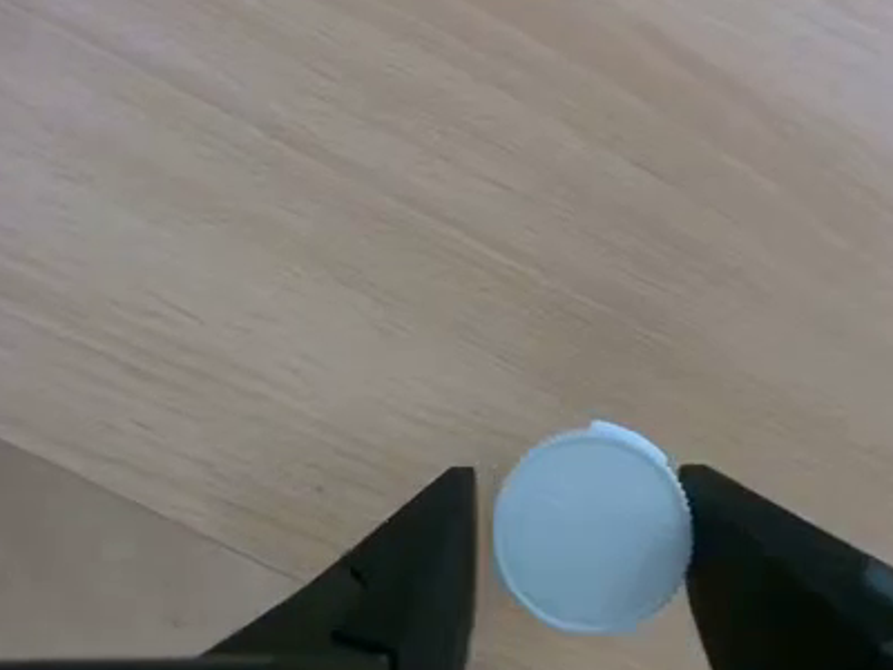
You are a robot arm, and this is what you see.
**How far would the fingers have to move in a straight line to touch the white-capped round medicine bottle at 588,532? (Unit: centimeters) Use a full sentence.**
The distance from the fingertips to the white-capped round medicine bottle at 588,532 is 1.5 centimeters.

